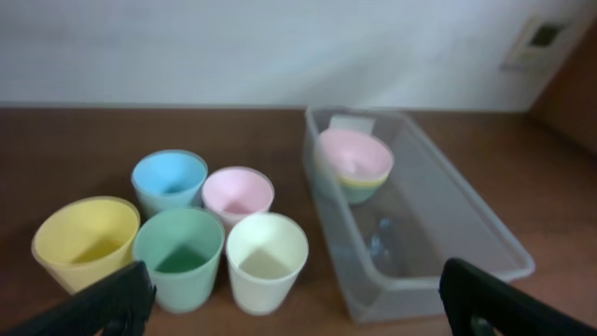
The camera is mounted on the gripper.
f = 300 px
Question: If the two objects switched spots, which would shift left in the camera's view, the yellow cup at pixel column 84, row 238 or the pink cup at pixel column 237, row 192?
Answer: the pink cup

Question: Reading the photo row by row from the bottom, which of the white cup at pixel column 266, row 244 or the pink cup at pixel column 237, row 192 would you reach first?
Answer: the white cup

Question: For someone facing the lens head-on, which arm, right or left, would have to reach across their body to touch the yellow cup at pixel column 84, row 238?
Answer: left

